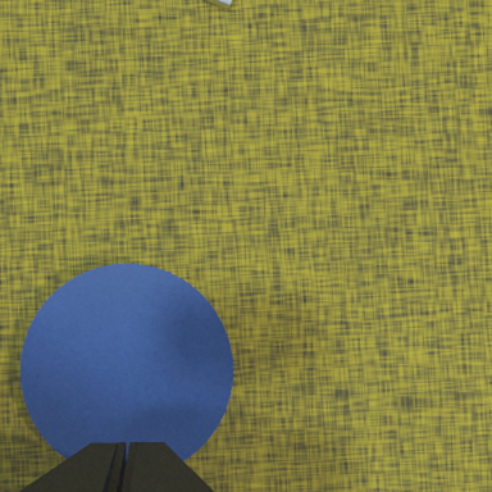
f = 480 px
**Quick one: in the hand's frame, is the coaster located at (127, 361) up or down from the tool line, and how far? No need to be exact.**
up by 1 centimeter

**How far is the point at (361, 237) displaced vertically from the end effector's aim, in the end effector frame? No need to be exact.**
up by 7 centimeters

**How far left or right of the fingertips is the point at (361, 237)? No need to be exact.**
right by 11 centimeters

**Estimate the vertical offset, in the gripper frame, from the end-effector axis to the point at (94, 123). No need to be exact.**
up by 13 centimeters

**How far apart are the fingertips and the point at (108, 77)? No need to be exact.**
approx. 18 centimeters

